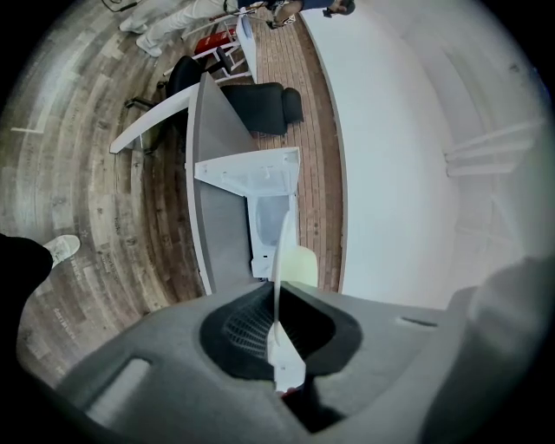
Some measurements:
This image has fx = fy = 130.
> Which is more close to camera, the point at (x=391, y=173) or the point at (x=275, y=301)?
The point at (x=275, y=301)
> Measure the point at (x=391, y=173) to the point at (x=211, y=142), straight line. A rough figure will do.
1.28 meters
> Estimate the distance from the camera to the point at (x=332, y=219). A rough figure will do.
1.09 meters
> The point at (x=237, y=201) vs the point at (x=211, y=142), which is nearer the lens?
The point at (x=211, y=142)
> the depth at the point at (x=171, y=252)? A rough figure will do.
0.90 meters
